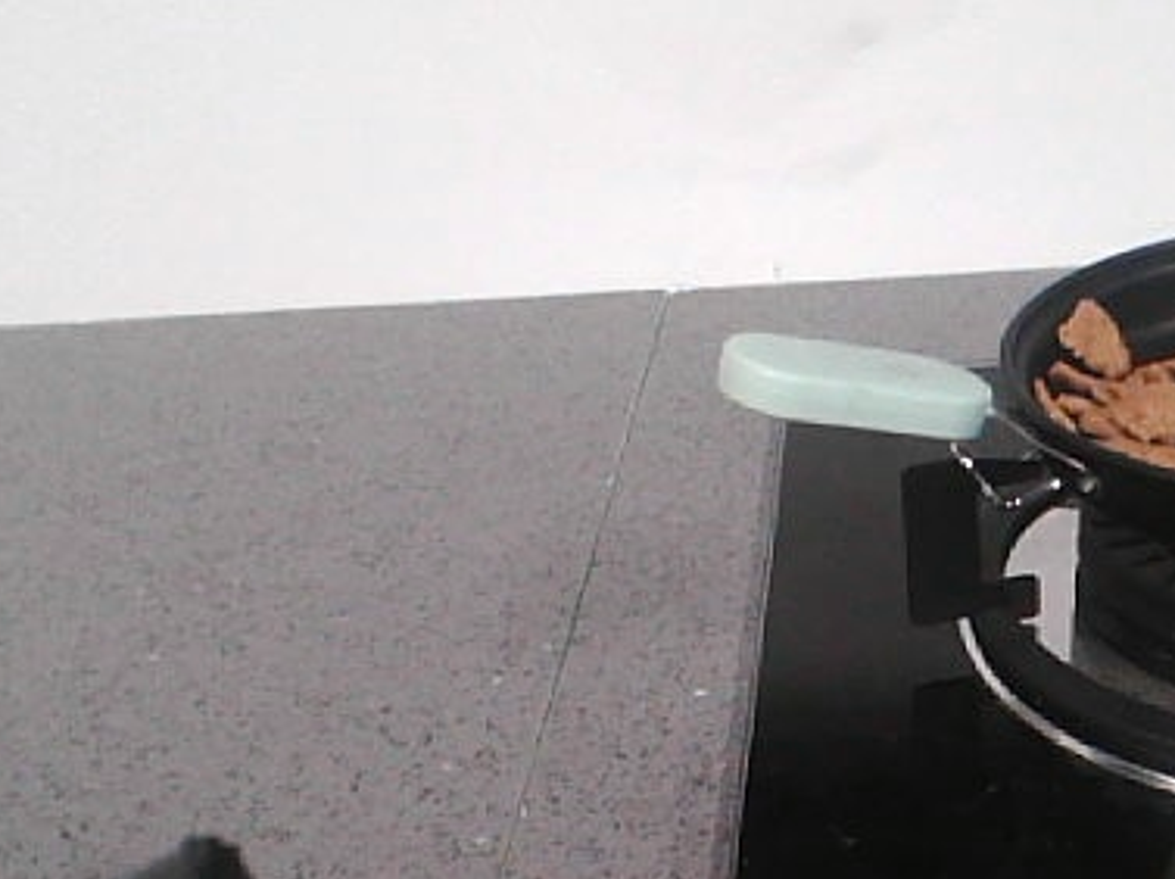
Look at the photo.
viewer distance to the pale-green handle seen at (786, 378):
33 centimetres
